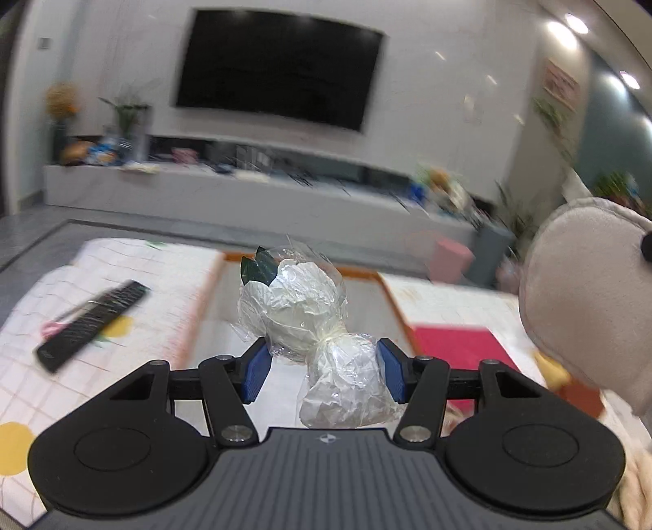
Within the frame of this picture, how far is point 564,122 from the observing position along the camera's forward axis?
1735 mm

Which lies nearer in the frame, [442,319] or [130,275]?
[130,275]

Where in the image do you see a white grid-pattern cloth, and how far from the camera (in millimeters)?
[155, 285], 466 millimeters

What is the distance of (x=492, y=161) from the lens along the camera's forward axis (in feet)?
6.28

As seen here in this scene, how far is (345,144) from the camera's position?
5.990ft

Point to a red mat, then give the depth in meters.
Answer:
[452,346], 0.296 meters

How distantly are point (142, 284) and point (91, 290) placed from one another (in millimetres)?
96

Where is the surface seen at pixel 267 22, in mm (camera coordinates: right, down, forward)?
(-345, -1474, 1313)

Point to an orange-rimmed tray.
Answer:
[370,309]

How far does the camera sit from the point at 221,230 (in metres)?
1.72

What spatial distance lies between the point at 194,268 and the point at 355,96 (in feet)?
5.04

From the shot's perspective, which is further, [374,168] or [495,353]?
[374,168]

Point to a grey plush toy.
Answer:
(587, 297)

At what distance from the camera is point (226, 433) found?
6.0 cm

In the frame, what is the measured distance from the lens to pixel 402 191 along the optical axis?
2018 mm

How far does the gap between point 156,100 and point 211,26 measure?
60.8 centimetres

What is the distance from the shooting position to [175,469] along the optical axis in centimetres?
4.6

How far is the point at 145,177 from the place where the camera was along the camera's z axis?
61.79 inches

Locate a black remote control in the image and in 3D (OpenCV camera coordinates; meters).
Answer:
[89, 326], at (-0.328, 0.074, 0.324)

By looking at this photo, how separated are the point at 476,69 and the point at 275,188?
1.63 metres

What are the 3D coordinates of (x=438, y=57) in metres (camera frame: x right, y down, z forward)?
(0.737, -1.427, 1.542)

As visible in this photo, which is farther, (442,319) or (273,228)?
(273,228)
